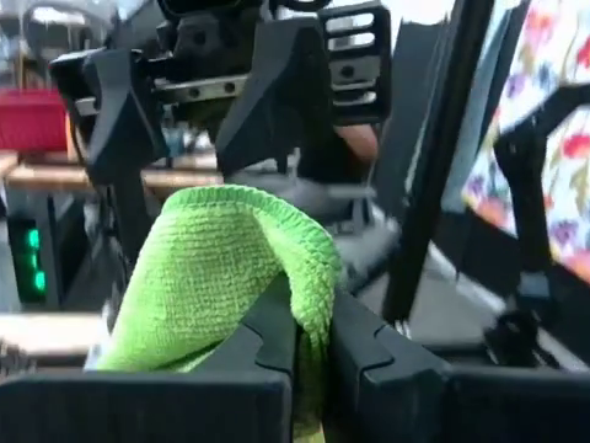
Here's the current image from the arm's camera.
[INFO] farther one between pixel column 468, row 225 and pixel column 307, row 191: pixel column 468, row 225
[INFO] 3D distance between pixel column 556, row 345 and pixel column 307, row 191: 1.54 metres
[INFO] pixel column 373, row 405–pixel column 588, row 298 distance: 2.42 metres
[INFO] viewer distance to pixel column 556, row 345: 2.17 metres
